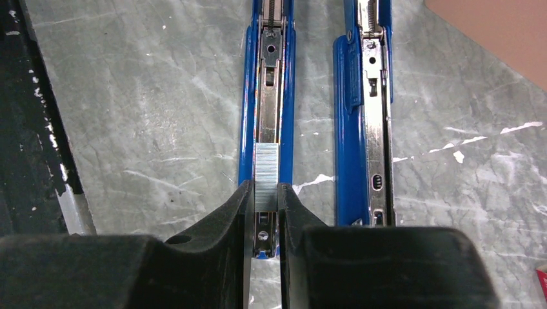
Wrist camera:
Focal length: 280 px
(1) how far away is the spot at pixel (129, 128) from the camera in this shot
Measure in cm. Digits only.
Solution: 18
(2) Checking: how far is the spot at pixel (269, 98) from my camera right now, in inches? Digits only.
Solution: 6
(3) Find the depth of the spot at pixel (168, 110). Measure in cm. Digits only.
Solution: 18
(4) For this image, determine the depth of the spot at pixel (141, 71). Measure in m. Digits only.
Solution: 0.18
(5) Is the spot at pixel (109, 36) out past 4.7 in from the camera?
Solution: yep
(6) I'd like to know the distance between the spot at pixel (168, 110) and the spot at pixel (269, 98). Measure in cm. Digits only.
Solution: 7
